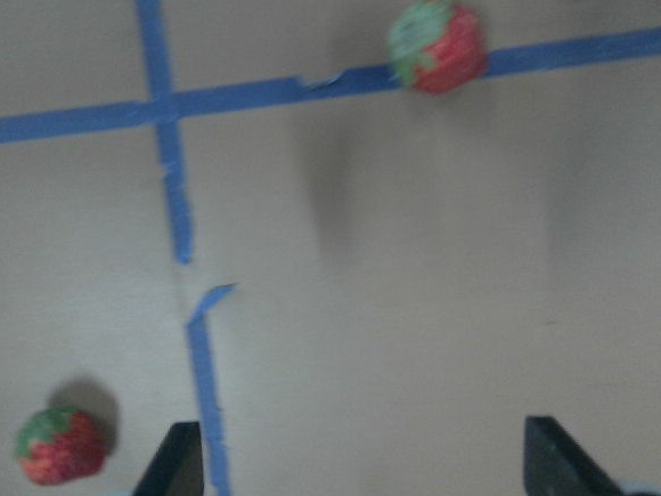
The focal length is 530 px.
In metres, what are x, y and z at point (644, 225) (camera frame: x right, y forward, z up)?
(0.129, 0.220, 0.009)

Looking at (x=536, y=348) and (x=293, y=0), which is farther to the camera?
(x=536, y=348)

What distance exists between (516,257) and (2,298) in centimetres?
22.0

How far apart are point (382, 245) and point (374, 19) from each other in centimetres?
8.8

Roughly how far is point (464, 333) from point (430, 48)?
0.395 feet

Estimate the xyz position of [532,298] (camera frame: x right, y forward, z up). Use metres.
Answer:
(0.086, 0.228, -0.021)

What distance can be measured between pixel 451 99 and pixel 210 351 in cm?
14.6

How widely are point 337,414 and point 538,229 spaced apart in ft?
0.389

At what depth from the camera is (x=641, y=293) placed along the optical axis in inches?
8.97

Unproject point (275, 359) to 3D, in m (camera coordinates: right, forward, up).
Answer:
(-0.024, 0.233, -0.049)

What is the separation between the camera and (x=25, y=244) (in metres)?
0.219

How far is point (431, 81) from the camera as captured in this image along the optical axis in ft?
0.589

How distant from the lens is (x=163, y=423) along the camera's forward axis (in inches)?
9.49

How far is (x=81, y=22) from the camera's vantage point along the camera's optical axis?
197 millimetres

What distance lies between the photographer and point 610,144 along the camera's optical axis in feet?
0.694

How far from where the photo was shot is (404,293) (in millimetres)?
226

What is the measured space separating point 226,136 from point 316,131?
0.036 metres

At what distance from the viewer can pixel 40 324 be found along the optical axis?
0.228m

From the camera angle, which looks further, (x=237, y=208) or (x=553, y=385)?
(x=553, y=385)

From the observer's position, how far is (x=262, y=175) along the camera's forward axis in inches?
8.38

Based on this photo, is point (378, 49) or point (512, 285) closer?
point (378, 49)
